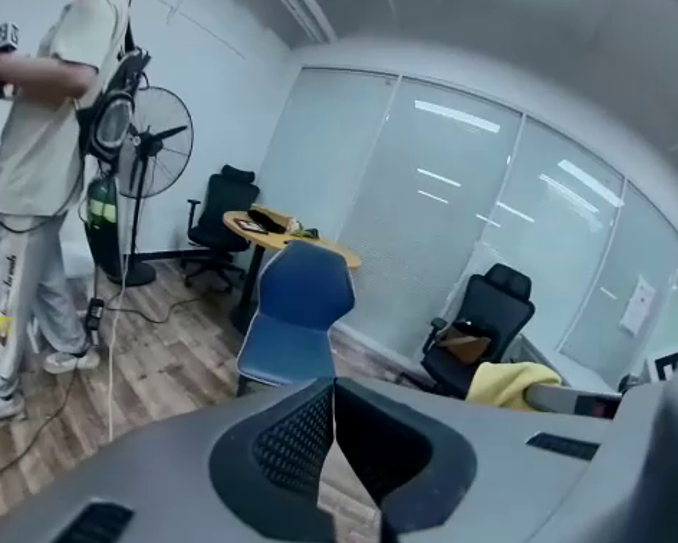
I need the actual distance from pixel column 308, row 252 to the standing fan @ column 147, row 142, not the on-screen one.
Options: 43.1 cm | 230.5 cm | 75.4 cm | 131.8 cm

131.8 cm

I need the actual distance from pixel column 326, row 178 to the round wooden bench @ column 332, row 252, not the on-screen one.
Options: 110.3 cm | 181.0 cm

110.3 cm

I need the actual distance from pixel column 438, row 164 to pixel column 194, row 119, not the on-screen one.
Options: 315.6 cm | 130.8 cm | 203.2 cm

203.2 cm

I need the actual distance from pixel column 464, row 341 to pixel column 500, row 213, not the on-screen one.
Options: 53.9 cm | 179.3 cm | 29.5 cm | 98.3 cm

98.3 cm

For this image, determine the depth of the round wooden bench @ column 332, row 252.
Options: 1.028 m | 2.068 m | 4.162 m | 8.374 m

1.028 m

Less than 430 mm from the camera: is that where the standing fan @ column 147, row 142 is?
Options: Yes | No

No

